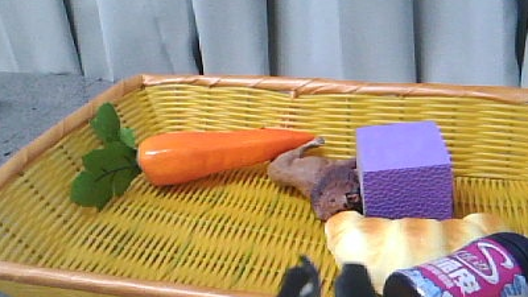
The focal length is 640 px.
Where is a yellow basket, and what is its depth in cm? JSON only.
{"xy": [223, 296], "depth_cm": 29.3}
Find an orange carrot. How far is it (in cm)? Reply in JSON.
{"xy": [221, 152], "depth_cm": 50.5}
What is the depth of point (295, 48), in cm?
71.8
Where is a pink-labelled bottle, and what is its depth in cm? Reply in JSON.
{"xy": [473, 280], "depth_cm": 32.8}
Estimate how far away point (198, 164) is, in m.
0.501
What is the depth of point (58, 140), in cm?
47.3
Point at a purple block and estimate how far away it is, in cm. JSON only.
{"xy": [401, 168], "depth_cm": 41.8}
